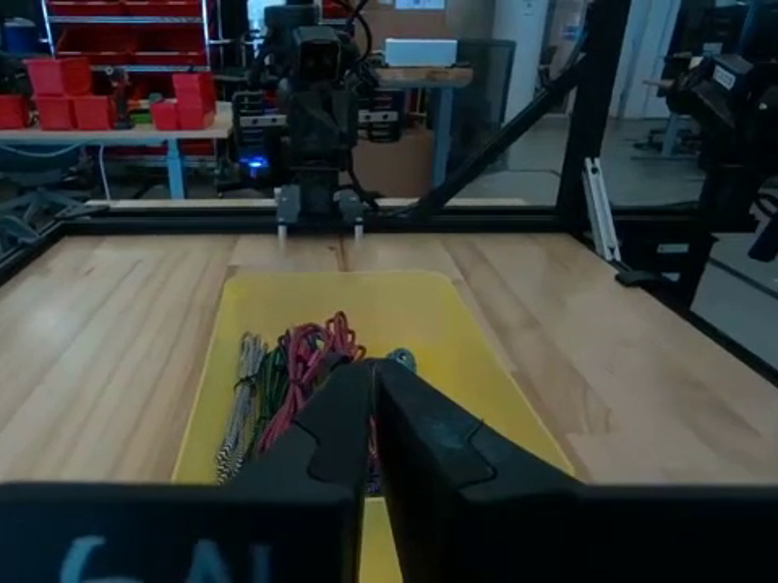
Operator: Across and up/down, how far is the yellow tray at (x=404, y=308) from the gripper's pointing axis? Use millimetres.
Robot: 53 millimetres right and 111 millimetres down
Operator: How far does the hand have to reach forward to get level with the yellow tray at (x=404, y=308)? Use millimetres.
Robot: 333 millimetres
